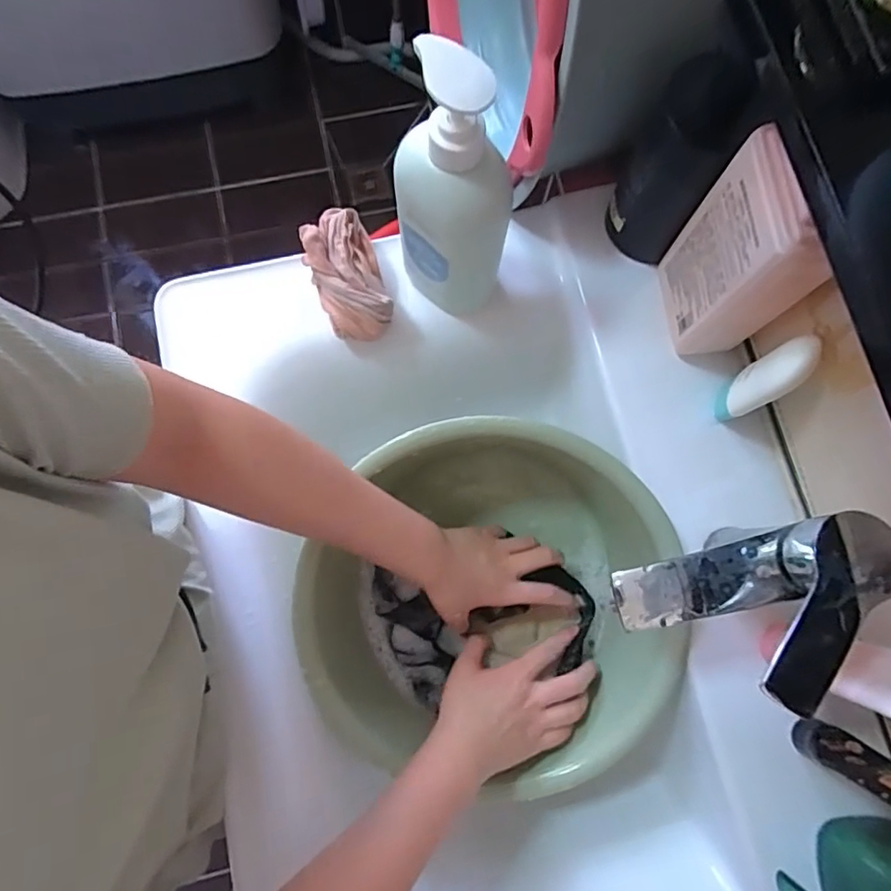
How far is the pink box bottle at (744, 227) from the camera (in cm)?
40.6
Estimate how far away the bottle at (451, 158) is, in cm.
41.0
